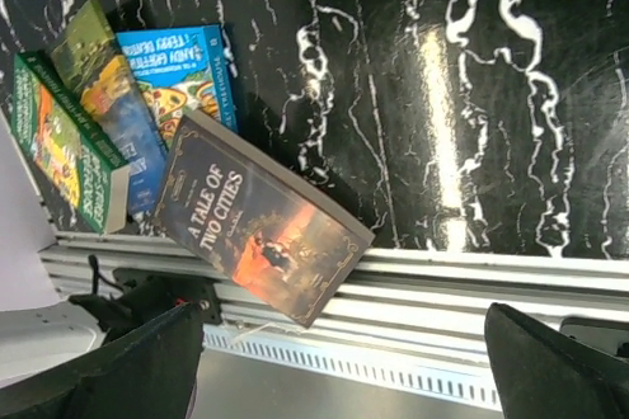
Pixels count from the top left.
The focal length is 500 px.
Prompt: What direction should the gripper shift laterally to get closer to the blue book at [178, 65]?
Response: left

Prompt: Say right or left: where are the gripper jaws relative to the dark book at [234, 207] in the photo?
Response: right

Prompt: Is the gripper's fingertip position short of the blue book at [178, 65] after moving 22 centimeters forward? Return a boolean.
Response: true

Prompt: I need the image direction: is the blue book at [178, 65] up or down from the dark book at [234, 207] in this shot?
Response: up

